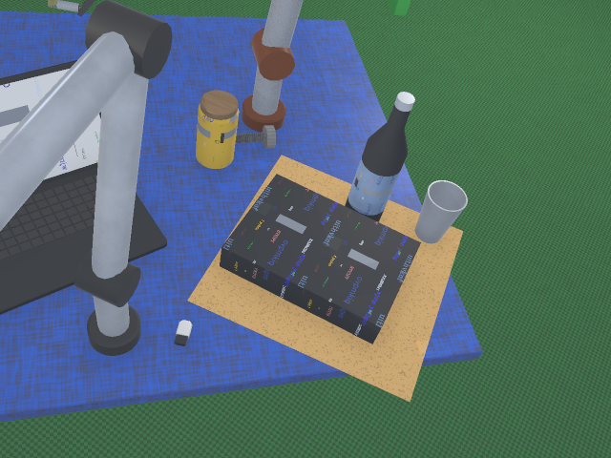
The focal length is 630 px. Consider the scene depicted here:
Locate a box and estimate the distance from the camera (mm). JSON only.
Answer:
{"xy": [321, 257], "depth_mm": 1115}

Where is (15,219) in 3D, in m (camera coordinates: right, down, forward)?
(-0.507, -0.016, 1.109)

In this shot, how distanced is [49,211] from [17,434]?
28.55 inches

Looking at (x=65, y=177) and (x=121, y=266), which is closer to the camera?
(x=121, y=266)

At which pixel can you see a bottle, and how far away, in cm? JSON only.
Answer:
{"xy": [381, 162], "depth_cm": 111.3}

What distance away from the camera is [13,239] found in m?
1.083

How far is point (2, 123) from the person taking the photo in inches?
42.40

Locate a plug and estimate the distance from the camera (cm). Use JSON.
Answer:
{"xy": [182, 332], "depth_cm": 103.2}

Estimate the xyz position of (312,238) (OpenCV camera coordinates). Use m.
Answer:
(0.013, 0.016, 1.138)

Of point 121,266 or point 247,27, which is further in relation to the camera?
point 247,27

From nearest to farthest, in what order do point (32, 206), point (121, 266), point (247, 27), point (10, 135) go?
point (10, 135)
point (121, 266)
point (32, 206)
point (247, 27)

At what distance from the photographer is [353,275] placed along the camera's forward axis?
1103 mm

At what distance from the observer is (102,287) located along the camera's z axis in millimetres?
866

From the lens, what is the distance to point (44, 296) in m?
1.039

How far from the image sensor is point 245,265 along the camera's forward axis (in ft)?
3.603

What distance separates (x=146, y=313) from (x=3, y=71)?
26.67 inches

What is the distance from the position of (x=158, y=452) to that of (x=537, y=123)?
2021mm

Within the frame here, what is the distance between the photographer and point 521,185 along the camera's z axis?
7.984 ft

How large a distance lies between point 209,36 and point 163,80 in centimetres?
20.6

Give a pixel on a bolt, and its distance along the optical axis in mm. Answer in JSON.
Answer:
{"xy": [257, 137], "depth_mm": 1319}

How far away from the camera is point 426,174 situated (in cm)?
238.0
